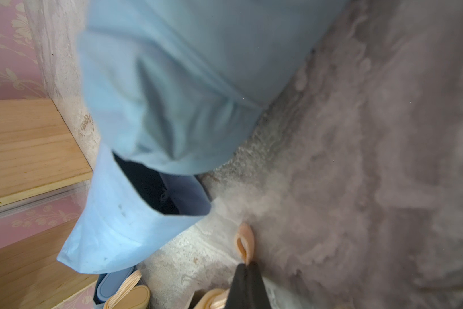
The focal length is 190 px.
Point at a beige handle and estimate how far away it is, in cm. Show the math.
Location: (131, 280)
Edges: (107, 306), (140, 271)
Apparent size = sqrt((140 - 107)^2 + (306 - 271)^2) = 48 px
Actual size ≈ 5.9 cm
Depth = focal length * actual size / apparent size = 190 * 5.9 / 48 = 23.4 cm
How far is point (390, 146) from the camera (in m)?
0.049
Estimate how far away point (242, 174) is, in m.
0.086
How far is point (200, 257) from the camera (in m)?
0.139
